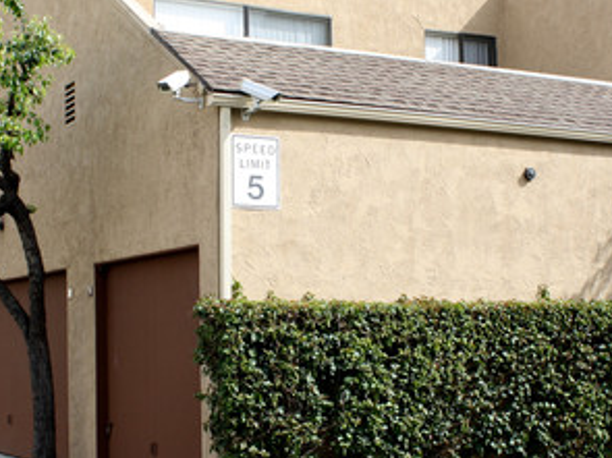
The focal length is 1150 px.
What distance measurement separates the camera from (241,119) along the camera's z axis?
11.9 m

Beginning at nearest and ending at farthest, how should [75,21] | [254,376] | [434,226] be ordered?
[254,376] < [434,226] < [75,21]

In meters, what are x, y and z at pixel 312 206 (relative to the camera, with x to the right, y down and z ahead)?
(0.07, -0.24, 12.24)

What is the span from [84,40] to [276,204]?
197 inches

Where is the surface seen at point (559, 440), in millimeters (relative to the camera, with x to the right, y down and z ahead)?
(2855, 2389, 12929)

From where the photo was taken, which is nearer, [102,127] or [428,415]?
[428,415]

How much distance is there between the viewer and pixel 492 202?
44.4ft

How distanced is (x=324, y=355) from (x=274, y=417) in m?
0.82

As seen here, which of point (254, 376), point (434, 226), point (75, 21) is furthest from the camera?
point (75, 21)

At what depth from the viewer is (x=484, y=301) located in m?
12.8

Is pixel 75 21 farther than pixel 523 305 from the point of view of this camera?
Yes

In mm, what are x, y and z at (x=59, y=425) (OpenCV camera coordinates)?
(-3460, 2762, 15943)

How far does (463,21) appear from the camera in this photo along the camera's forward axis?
2038 cm

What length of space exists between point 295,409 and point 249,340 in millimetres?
842

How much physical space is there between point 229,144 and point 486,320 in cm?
340

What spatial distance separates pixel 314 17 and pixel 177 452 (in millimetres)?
8798

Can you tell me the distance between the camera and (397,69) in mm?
14701

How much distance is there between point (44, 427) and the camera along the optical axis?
1437 cm

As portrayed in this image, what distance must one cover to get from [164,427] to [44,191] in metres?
5.02

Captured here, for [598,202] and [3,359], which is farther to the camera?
[3,359]

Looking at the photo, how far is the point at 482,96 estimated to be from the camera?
14.5 meters

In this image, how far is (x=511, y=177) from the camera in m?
13.7

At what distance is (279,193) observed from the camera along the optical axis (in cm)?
1198
